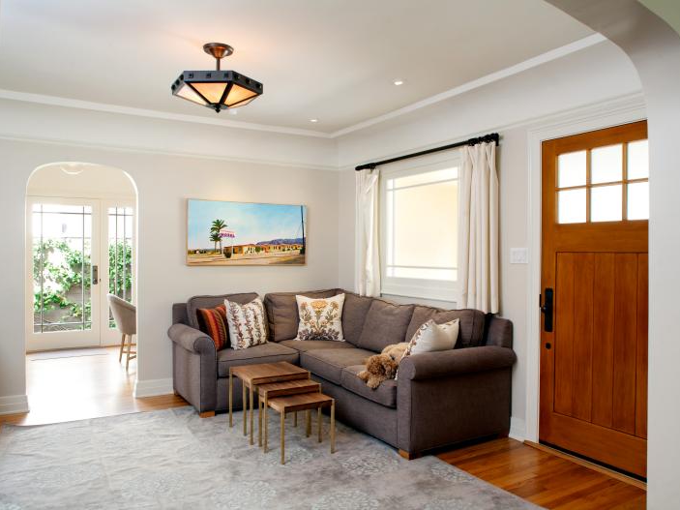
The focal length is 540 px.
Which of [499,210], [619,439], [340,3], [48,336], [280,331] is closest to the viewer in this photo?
[340,3]

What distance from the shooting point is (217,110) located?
361 centimetres

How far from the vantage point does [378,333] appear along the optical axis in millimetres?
4850

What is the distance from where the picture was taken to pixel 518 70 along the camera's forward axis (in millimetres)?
3625

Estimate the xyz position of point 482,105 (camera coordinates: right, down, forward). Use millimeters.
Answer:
(1132, -1192, 4242)

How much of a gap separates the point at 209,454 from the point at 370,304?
86.0 inches

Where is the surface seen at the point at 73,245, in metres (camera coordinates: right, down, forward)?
(-3.70, -0.13, 7.53)

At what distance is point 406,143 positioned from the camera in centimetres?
513

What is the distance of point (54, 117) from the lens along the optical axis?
15.7ft

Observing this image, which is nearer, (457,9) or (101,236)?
(457,9)

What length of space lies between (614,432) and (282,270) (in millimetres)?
3622

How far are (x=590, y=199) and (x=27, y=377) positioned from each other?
18.9 feet

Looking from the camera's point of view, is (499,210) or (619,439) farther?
(499,210)

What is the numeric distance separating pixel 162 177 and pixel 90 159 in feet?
2.11

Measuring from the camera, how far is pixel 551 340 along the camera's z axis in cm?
375

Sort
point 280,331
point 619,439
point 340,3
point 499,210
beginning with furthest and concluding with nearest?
point 280,331 > point 499,210 > point 619,439 > point 340,3

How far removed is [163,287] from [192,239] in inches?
21.5

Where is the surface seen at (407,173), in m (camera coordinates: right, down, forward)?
(0.66, -0.79, 5.19)

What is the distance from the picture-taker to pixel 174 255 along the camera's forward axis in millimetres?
5327

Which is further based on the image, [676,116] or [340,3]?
[340,3]

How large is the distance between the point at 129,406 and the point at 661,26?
4697 millimetres

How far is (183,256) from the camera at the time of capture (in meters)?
5.37

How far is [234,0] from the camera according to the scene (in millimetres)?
2753
